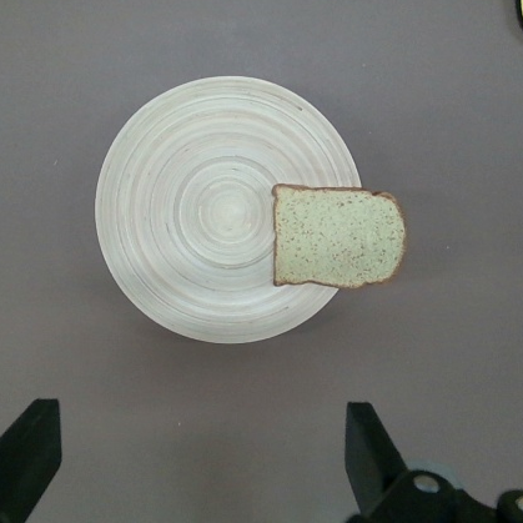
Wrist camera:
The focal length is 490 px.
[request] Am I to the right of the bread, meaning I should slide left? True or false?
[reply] False
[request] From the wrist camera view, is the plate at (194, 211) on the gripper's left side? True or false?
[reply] True
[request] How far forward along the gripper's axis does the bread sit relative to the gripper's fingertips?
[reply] About 359 mm
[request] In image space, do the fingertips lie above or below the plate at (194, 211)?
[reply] Below
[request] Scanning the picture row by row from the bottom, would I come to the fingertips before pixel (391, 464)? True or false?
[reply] False
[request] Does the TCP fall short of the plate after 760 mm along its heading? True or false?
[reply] False
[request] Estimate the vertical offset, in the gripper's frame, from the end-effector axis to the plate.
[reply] 47 mm up
